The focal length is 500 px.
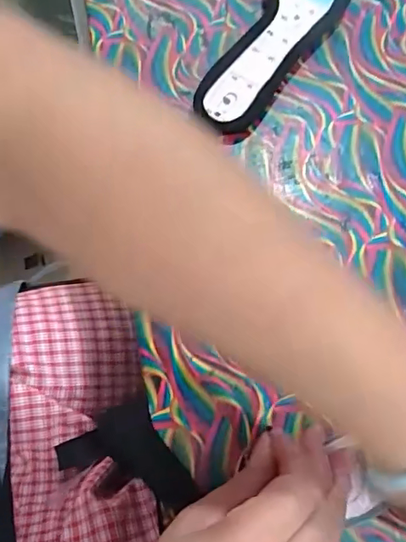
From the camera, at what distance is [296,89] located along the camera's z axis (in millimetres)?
408

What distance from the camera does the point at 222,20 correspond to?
0.429m

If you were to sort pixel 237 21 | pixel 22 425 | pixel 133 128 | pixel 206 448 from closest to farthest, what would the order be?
pixel 133 128 < pixel 206 448 < pixel 22 425 < pixel 237 21

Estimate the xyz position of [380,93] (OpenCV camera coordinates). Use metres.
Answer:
(0.131, -0.131, 0.415)

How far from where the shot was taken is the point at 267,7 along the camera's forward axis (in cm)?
43.1

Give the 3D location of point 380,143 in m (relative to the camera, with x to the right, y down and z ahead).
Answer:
(0.127, -0.090, 0.398)

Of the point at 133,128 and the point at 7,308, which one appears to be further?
the point at 7,308

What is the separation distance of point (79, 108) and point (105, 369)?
0.297 meters

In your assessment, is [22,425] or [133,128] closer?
[133,128]

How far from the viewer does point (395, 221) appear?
375 mm

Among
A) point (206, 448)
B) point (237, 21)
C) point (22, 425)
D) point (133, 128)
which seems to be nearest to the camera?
point (133, 128)

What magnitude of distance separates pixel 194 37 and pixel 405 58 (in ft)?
0.540

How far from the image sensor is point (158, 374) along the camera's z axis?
31.3 cm

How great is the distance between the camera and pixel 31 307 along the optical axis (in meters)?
0.439

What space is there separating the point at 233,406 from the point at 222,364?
2.7 cm

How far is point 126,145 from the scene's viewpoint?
191mm

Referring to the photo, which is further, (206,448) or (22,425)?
(22,425)

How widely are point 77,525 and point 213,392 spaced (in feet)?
0.474

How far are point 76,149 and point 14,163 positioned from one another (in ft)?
0.077

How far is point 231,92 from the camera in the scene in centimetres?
39.1

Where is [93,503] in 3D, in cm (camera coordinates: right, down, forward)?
(-7.9, 16.9, 34.1)

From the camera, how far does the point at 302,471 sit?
239 mm

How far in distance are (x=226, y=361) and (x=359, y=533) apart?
0.410 feet
